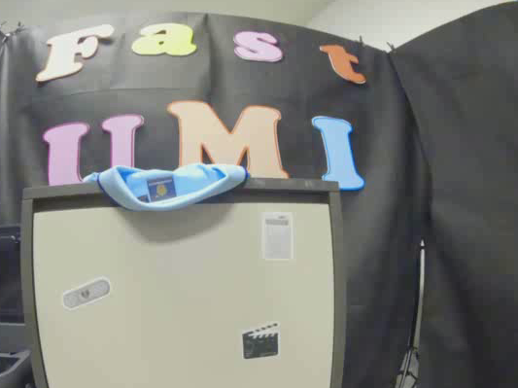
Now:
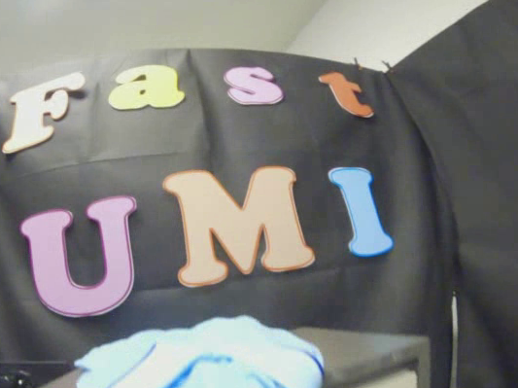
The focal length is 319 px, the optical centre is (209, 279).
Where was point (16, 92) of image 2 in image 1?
[52, 37]
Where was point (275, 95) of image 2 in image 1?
[275, 56]
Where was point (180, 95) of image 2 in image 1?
[193, 47]
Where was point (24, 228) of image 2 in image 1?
[46, 136]
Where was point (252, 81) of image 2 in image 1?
[257, 43]
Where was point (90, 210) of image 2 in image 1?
[105, 123]
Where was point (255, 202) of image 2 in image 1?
[242, 130]
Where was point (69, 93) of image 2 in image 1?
[99, 40]
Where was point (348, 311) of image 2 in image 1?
hidden
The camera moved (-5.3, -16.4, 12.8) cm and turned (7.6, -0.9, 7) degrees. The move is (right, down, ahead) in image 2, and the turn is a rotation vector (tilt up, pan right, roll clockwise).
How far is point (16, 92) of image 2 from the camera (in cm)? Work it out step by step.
In image 1: (52, 37)
Lens distortion: too large to triangulate
Depth ≈ 72.3 cm
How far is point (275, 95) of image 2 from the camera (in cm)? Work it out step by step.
In image 1: (275, 56)
Lens distortion: too large to triangulate
Depth ≈ 78.4 cm
